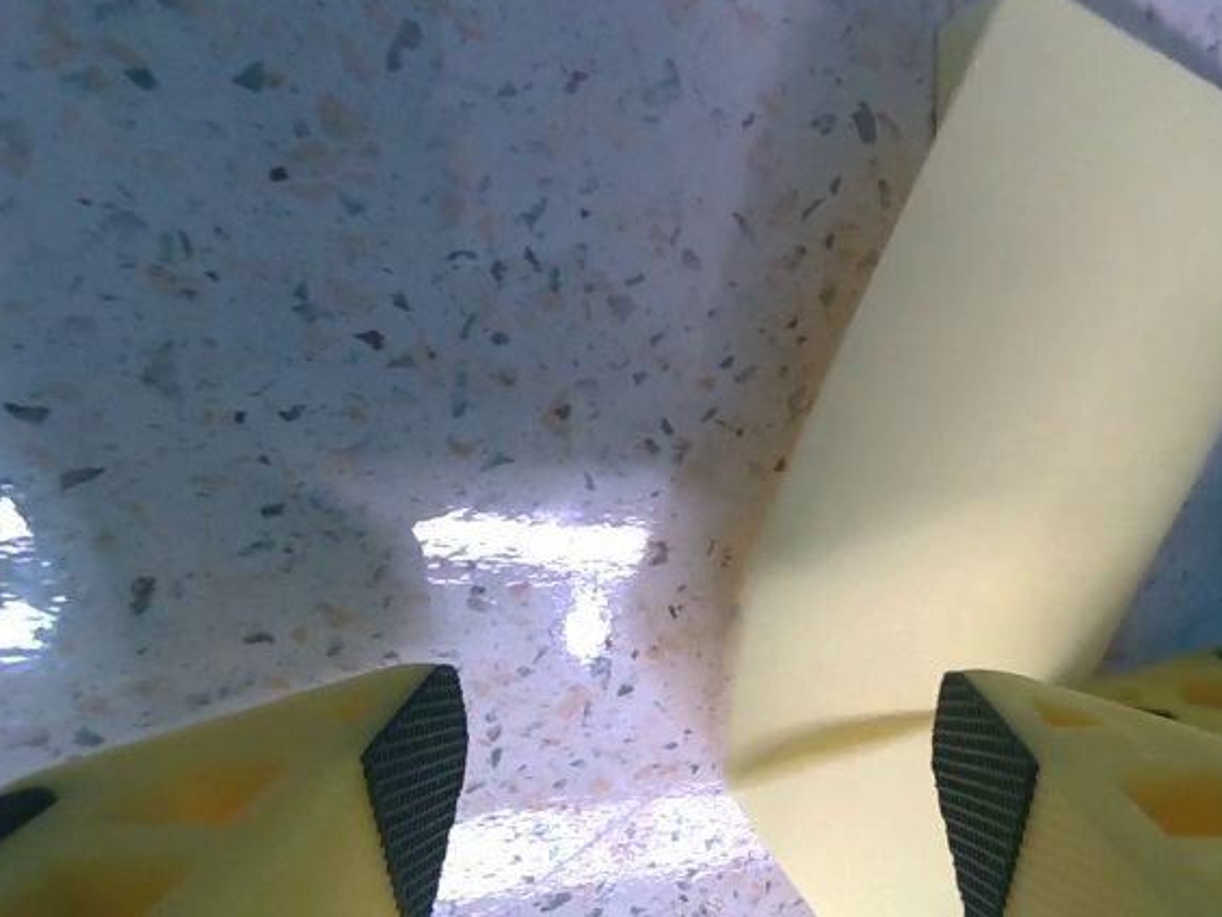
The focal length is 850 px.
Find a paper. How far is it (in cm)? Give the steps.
Position in the image: (1108, 230)
Opposite edges: (768, 844), (1171, 63)
Apparent span = √((1171 - 768)² + (844 - 63)²) = 879 px
Real span ≈ 13.4 cm
Depth = focal length × real span / apparent span = 850 × 13.4 / 879 = 13.0 cm
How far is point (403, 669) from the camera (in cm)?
8.5
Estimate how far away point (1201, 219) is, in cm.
12.7
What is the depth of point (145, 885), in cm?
5.6
